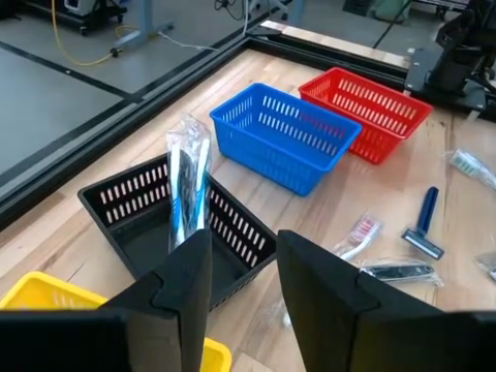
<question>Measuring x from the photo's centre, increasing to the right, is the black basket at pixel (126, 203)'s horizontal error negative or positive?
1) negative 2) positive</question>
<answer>1)</answer>
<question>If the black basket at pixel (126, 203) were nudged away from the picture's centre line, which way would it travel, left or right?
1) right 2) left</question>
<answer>2)</answer>
